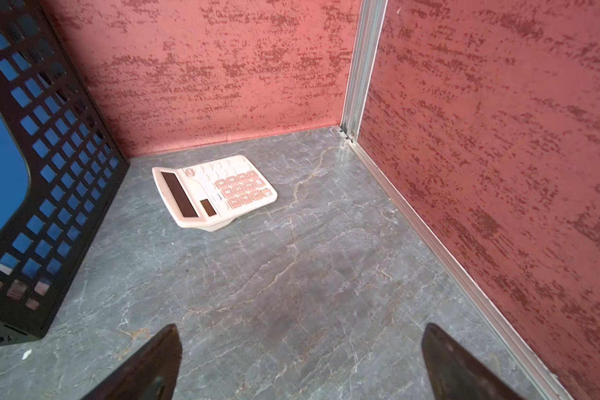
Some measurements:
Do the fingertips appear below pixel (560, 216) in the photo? yes
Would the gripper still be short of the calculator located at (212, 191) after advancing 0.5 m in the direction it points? no
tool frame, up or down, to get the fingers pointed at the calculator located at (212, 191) down
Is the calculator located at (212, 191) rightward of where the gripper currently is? no
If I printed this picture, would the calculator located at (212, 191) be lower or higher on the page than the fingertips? higher
